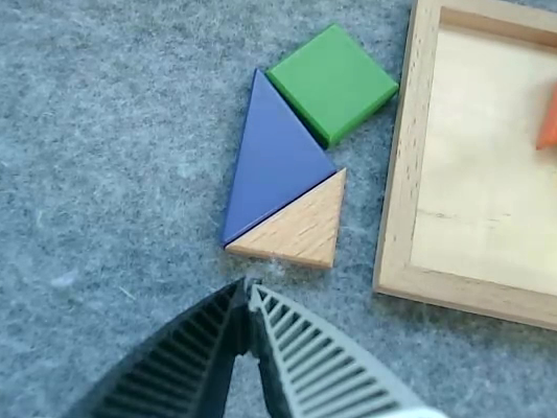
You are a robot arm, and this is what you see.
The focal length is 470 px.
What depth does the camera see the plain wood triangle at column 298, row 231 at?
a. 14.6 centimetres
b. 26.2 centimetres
a

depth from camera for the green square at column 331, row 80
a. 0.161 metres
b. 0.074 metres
a

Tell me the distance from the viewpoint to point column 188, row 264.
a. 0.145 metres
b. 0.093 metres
a

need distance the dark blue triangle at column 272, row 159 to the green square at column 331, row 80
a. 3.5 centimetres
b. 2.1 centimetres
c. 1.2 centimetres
a

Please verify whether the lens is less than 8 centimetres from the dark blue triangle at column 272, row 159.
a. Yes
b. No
b

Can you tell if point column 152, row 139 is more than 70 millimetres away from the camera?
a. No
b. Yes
b

